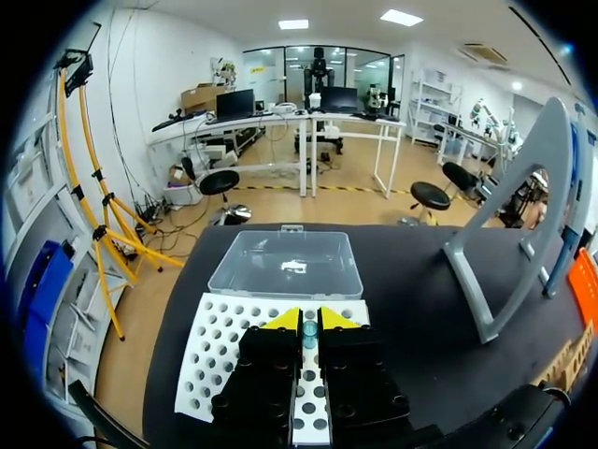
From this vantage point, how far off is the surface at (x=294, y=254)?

0.23 meters

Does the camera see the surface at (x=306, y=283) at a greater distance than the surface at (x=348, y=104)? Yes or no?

no

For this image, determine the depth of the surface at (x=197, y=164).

1.98 meters

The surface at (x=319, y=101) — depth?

1.37 meters

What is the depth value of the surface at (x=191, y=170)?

1.15 meters

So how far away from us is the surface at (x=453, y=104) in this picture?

2.91 meters

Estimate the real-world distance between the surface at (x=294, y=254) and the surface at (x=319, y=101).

1.60 meters

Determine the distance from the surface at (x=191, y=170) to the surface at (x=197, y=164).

1.04 meters

